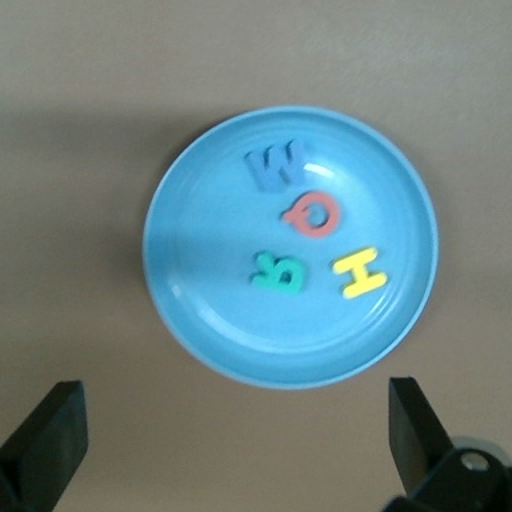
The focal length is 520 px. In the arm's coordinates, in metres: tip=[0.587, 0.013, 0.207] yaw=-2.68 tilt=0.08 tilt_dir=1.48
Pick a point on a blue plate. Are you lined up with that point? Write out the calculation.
Blue plate: pixel (291, 248)
Going straight down, the gripper lands at: (265, 230)
Offset right in the picture ≈ 0.018 m
Offset up in the picture ≈ -0.013 m
Picture right, in the arm's axes = (cos(yaw), sin(yaw)) = (cos(-2.68), sin(-2.68)) = (-0.895, -0.445)
Picture up, in the arm's axes = (-sin(yaw), cos(yaw)) = (0.445, -0.895)
Move = offset right × picture right + offset up × picture up = 0.018 × (-0.895, -0.445) + (-0.013) × (0.445, -0.895) = (-0.022, 0.004) m
New position = tip + move = (0.587, 0.013) + (-0.022, 0.004) = (0.565, 0.017) m
Length of the move = √((-0.022)² + 0.004²) = 0.022 m
Lined up (within 0.02 m)? 0.022 ≥ 0.02, so no
